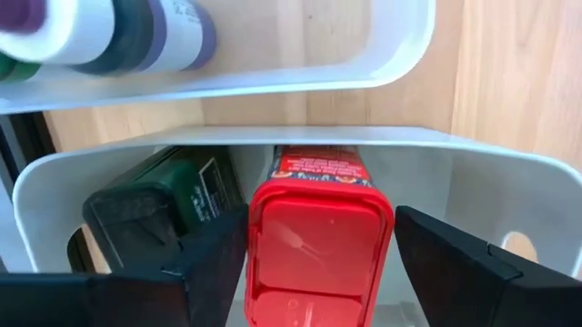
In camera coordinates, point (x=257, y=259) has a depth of ten centimetres.
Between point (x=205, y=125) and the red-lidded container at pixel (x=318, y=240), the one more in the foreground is the red-lidded container at pixel (x=318, y=240).
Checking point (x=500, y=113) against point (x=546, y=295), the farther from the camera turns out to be point (x=500, y=113).
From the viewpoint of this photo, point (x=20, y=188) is ten centimetres away.
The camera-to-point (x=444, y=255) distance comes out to eight centimetres.
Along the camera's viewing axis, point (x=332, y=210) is nine centimetres out.
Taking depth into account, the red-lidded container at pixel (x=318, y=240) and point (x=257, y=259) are two centimetres apart.
